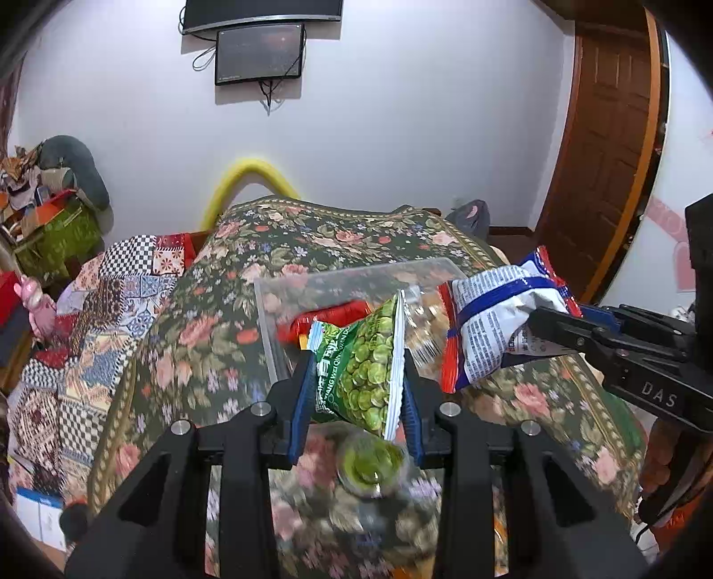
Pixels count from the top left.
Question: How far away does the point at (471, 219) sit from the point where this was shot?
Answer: About 1457 millimetres.

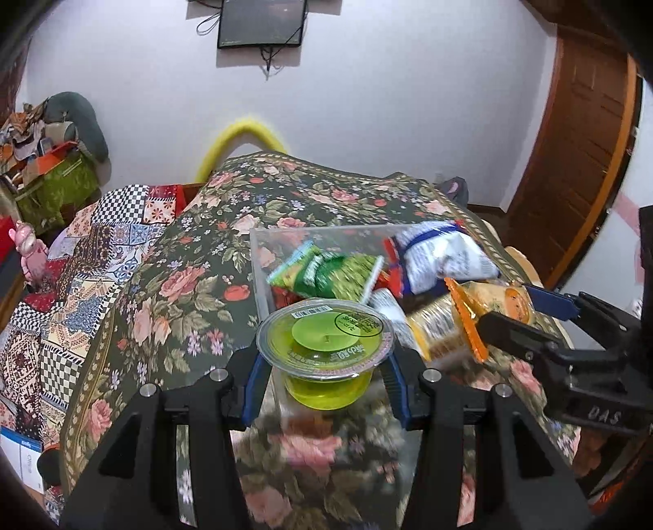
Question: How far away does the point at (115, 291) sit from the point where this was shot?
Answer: About 414 millimetres.

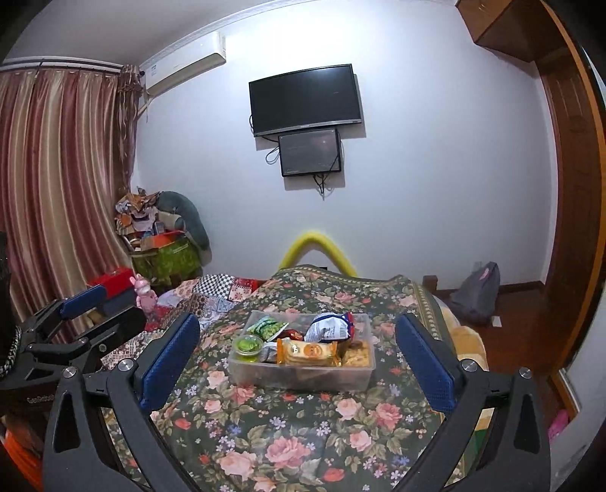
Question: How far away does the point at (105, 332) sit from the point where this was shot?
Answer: About 95 millimetres.

